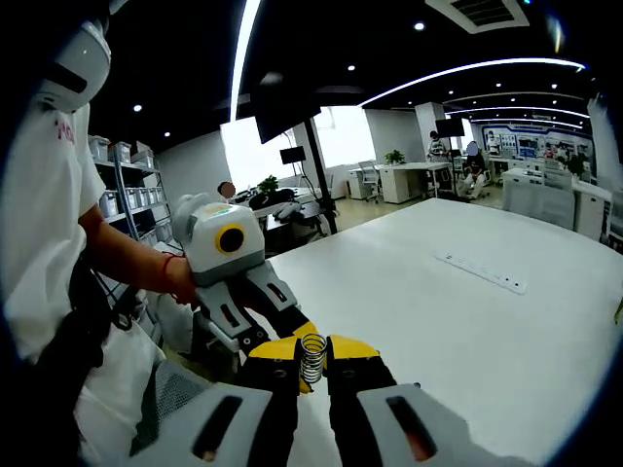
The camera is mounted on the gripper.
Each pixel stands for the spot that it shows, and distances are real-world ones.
What's the distance between the point at (157,177) and the point at (230,93)? About 1.73 m apart.
Compared with the point at (371,149), is the point at (458,354) closer to the camera? Reply YES or NO. YES
how far away is the point at (157,177) from the camera in this shot The point at (157,177) sits about 2.45 m away.
Hey, which is nearer the camera, the point at (341,310) or the point at (181,182)? Going with the point at (341,310).
Looking at this photo, what's the depth of the point at (413,141)? 5.38 m, roughly.
